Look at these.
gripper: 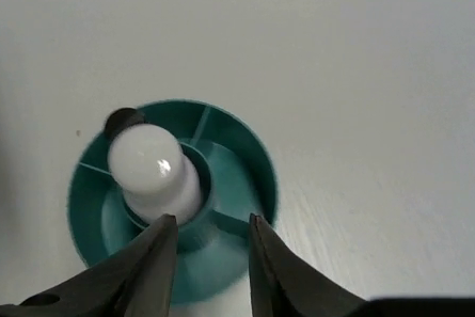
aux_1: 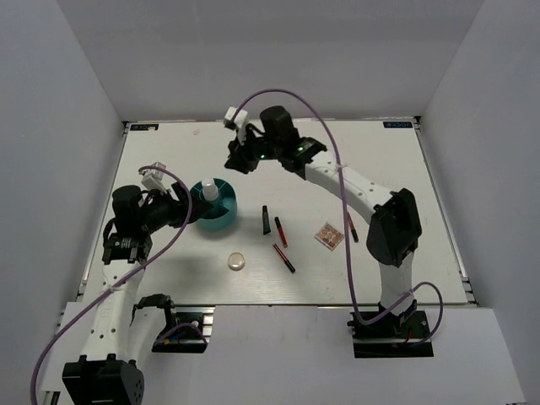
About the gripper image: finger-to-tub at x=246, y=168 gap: 0.206 metres.
